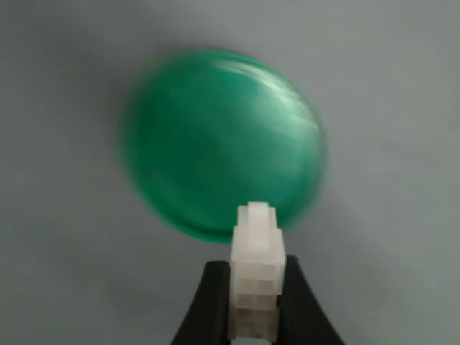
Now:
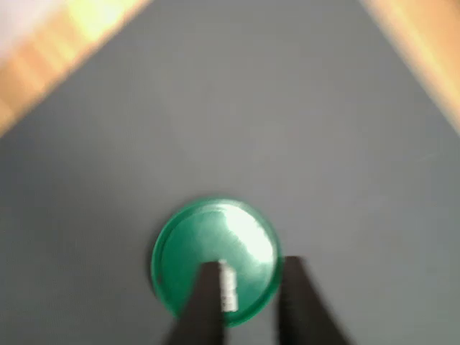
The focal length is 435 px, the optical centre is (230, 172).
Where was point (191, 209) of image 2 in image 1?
[174, 85]
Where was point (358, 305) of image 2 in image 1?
[430, 222]
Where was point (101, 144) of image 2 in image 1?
out of view
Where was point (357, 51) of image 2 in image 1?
out of view
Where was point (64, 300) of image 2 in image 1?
[22, 206]
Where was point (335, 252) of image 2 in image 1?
[400, 148]
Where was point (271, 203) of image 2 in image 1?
[300, 72]
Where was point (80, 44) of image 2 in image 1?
out of view
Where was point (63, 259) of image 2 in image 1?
[11, 154]
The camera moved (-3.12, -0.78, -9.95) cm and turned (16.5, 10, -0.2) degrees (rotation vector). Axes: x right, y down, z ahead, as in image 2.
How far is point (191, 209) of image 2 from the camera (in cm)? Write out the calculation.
Same point in image 1: (174, 85)
Lens distortion: small
Without the rotation = (174, 85) rotated by (-16.5, -10, 0.2) degrees = (95, 211)
Parallax in x = 95 − 191 = -96 px
Pixels from centre = 95 − 230 = -135 px
Depth = (focal length × move right − pixels from centre × move ahead) / parallax = (435 × (-3.12) − (-135) × (-9.95)) / (-96) = (-1357.2 − 1343.25) / (-96) = -2700.45 / (-96) = 28.1 cm
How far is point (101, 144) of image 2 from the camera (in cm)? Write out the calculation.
Same point in image 1: out of view, so can't triangulate
Depth by eye ≈ 27.6 cm
